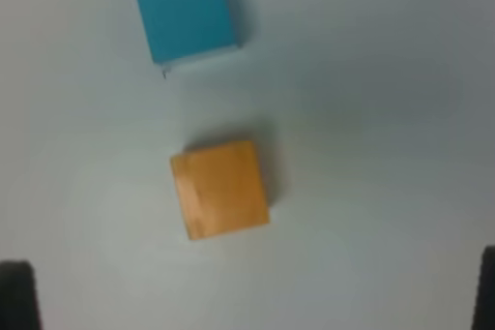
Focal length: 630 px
Query: What lateral offset do the fingertips have to make up to be aligned with the blue cube near (185, 18)? Use cm.
Result: To line the gripper up with the blue cube near (185, 18), it needs to move 1.8 centimetres to the left.
Query: What is the depth value of the blue cube near (185, 18)? Use cm.
Result: In this image, the depth of the blue cube near (185, 18) is roughly 30.3 centimetres.
Query: How far does the TCP still need to travel forward to reach the level of the orange block near (219, 178)? Use cm.
Result: The fingertips would come level with the orange block near (219, 178) after a forward move of 17.1 centimetres.
